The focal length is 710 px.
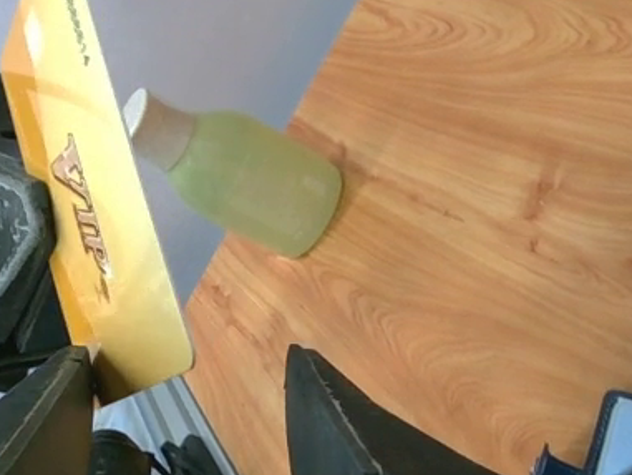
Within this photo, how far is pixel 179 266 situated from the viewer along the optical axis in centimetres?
76.8

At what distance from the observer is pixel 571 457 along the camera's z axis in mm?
362

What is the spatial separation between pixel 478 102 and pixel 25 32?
1.360 ft

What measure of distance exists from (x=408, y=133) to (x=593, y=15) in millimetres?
143

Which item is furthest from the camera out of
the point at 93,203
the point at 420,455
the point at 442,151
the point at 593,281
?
the point at 442,151

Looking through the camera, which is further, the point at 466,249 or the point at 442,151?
the point at 442,151

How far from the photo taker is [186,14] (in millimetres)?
681

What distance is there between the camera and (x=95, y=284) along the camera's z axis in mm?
132

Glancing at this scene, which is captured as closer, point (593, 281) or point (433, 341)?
point (593, 281)

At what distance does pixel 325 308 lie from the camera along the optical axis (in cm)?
55.1

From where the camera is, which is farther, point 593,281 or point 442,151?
point 442,151

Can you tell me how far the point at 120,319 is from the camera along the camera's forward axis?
0.126m

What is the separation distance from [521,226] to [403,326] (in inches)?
3.82

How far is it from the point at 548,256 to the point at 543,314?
3.4 centimetres

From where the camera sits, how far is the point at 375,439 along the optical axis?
0.312 feet

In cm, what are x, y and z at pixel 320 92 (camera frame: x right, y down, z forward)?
(0.1, -13.5, 68.6)

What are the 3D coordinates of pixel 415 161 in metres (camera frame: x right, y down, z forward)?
(0.069, -0.054, 0.542)

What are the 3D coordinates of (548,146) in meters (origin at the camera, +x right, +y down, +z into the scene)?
(0.133, -0.052, 0.454)

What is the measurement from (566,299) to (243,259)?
34.1 cm

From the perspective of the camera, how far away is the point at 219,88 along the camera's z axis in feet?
2.370

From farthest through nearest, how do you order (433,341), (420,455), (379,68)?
(379,68) → (433,341) → (420,455)

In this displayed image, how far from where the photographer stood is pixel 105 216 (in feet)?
0.408

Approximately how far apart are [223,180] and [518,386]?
0.253 metres
